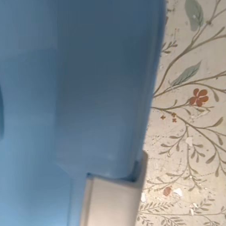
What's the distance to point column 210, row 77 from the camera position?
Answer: Roughly 24.7 centimeters.
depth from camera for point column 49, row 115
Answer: The camera is 8.2 centimeters from point column 49, row 115.
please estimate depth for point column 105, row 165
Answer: 8.1 centimeters.
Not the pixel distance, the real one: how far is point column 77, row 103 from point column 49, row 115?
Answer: Somewhere around 1.1 centimeters.
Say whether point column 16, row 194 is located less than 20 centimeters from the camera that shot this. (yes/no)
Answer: Yes.
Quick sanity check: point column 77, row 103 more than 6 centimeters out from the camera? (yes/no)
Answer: Yes.
